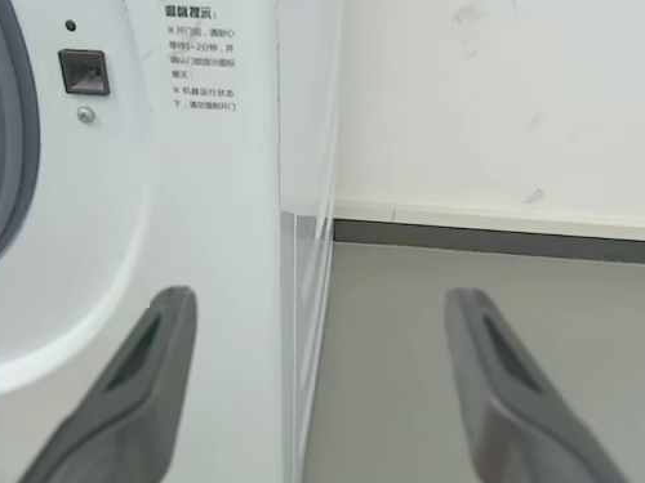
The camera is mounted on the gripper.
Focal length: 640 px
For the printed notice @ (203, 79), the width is 3 cm.
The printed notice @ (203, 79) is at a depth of 29 cm.
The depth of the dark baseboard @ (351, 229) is 104 cm.
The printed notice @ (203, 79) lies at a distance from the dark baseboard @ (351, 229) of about 76 cm.
